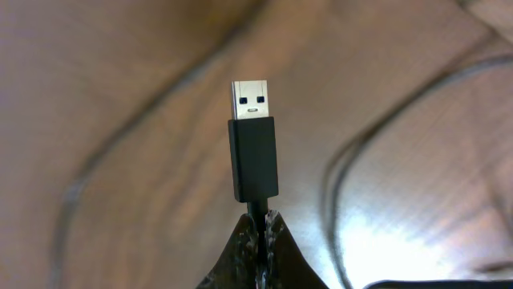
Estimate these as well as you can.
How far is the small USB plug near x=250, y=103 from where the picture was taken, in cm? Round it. 9 cm
